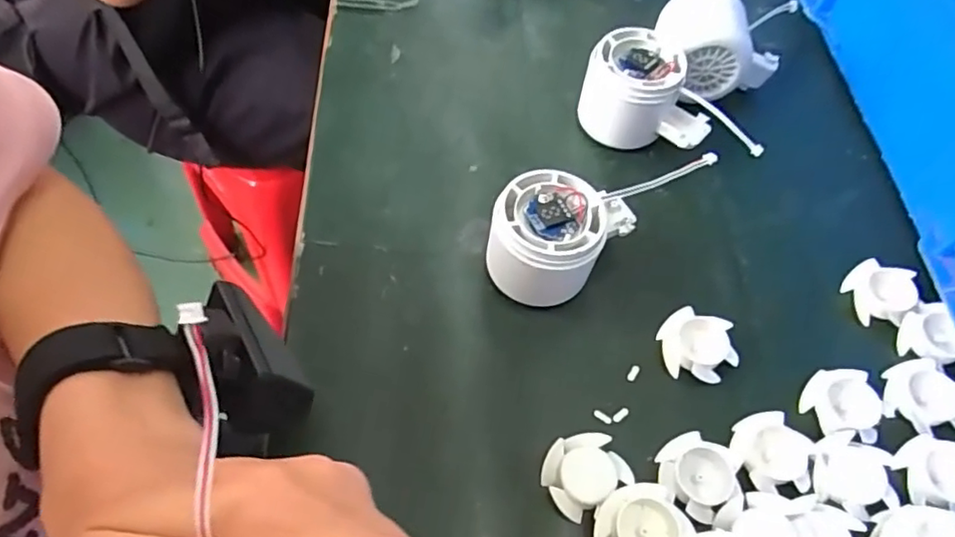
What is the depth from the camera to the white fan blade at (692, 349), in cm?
32.9
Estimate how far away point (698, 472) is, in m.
0.286
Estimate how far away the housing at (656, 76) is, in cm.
38.7
